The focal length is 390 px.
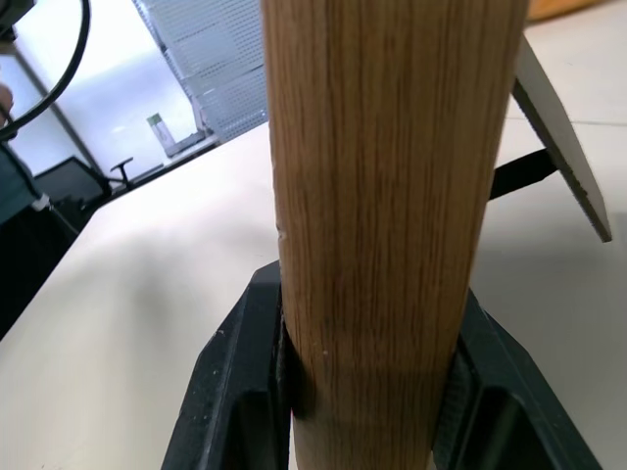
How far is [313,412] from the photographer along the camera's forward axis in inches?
2.68

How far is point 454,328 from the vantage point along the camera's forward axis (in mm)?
60

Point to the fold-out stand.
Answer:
(559, 138)

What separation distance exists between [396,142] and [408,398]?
0.042 meters

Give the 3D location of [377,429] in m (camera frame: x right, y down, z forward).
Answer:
(0.012, 0.034, 0.067)

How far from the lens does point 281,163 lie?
0.180 ft

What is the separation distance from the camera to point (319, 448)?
0.072 metres

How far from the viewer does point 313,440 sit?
72 millimetres

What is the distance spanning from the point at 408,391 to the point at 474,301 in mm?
22

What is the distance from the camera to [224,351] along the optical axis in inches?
2.40

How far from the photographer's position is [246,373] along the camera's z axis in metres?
0.057

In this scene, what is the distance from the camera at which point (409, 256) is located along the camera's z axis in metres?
0.054

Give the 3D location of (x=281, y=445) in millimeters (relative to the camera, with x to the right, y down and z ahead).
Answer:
(-5, 34, 62)

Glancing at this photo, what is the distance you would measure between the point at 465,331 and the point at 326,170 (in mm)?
36
